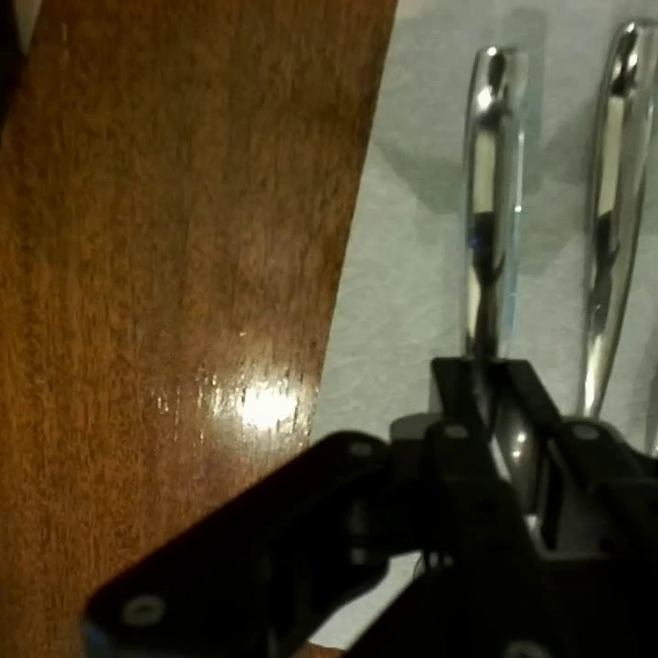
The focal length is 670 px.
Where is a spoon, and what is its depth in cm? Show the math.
Location: (620, 184)
Endpoints: (590, 214), (640, 221)
Size in pixels = √((640 − 590)² + (221 − 214)²) = 50 px
Physical size ≈ 1.6 cm
Depth = focal length × physical size ÷ size in pixels = 670 × 1.6 ÷ 50 = 21.4 cm
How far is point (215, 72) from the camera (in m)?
0.21
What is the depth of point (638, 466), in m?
0.12
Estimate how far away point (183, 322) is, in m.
0.24
